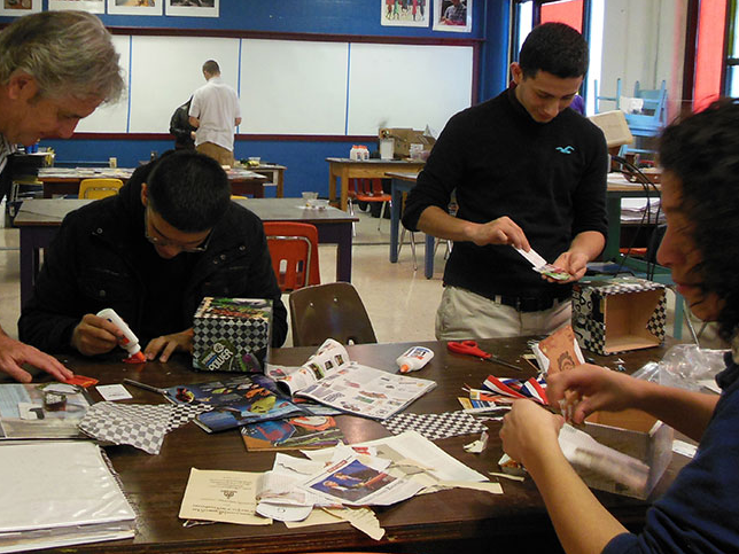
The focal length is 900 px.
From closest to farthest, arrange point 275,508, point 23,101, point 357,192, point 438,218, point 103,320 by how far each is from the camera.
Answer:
point 275,508
point 23,101
point 103,320
point 438,218
point 357,192

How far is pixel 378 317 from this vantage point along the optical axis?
19.5 feet

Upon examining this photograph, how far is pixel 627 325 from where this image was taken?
247cm

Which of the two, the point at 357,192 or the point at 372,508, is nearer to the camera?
the point at 372,508

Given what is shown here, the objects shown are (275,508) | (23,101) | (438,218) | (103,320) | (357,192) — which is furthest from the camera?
(357,192)

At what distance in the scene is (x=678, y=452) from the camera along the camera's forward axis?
1.73 metres

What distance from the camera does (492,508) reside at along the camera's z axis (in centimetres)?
140

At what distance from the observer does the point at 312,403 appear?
1876 mm

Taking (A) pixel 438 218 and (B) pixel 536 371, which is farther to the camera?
(A) pixel 438 218

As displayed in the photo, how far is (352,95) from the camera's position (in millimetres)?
12233

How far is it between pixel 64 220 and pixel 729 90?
7.91 meters

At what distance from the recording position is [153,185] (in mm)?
2120

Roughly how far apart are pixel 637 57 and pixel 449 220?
7.82 meters

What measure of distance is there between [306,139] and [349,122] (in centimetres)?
63

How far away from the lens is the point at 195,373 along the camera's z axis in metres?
2.01

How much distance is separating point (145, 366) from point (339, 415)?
1.69 ft

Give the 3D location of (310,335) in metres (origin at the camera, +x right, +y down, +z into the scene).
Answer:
(-0.18, 0.17, 2.67)

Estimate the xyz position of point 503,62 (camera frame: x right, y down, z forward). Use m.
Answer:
(1.79, -2.89, 12.42)

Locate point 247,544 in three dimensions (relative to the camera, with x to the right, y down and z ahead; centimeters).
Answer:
(-17, 37, 125)

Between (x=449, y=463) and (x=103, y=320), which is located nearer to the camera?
(x=449, y=463)

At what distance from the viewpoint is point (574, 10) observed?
1146 cm

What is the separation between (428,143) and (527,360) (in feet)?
26.4

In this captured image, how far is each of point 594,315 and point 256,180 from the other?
5.28 metres
